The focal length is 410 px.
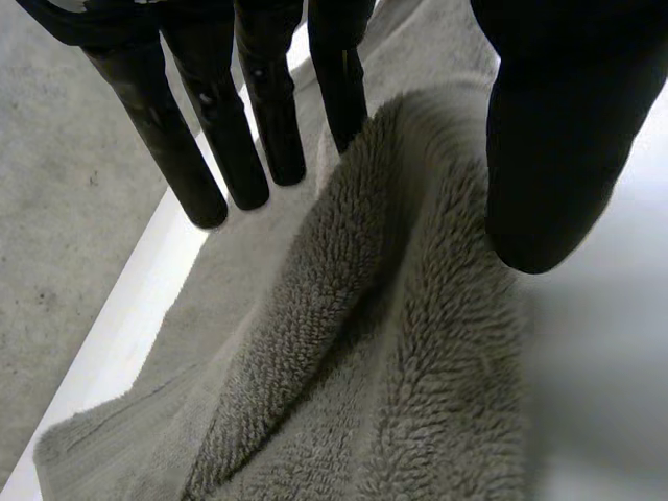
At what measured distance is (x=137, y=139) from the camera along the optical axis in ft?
2.46

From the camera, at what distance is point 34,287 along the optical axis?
57.1cm

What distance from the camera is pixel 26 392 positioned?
0.53 meters

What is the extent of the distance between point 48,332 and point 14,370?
5.9cm

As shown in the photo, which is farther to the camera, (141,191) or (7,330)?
(141,191)

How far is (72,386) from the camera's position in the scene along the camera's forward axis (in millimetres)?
521

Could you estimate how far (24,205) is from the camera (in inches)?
23.19

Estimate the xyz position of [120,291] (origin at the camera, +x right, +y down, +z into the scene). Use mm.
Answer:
(-320, 56, 607)

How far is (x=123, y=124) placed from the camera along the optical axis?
2.419 ft

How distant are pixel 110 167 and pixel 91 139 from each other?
2.12 inches

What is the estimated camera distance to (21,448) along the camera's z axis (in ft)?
1.69

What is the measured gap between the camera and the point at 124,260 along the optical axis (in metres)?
0.67

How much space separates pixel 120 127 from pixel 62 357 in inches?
15.97

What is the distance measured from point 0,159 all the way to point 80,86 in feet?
0.65

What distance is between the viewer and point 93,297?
62.2cm

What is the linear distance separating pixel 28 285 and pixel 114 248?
130 mm

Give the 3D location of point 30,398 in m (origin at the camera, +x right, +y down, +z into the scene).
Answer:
(-0.401, 0.190, 0.535)

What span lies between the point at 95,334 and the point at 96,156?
30.6cm

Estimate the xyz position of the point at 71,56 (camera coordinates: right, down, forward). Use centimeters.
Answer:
(-45.6, -34.1, 70.2)
